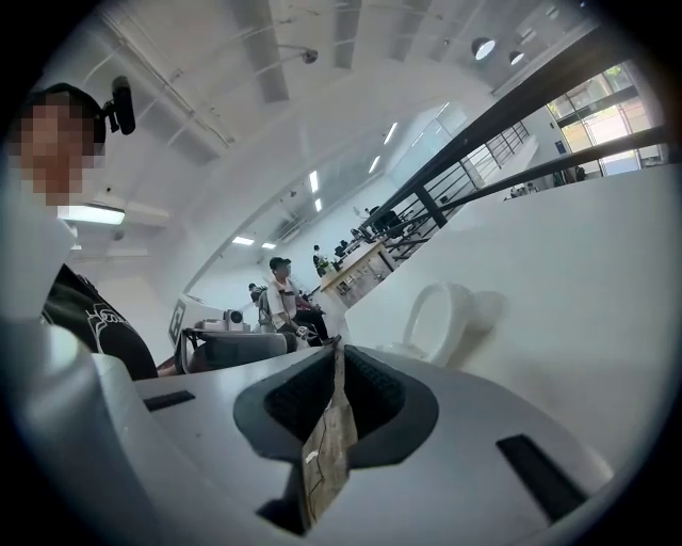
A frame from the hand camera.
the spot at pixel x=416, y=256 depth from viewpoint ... 55.3 cm
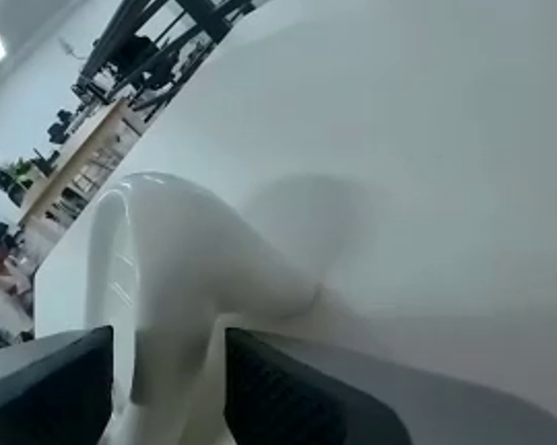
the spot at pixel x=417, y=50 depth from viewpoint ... 19.2 cm
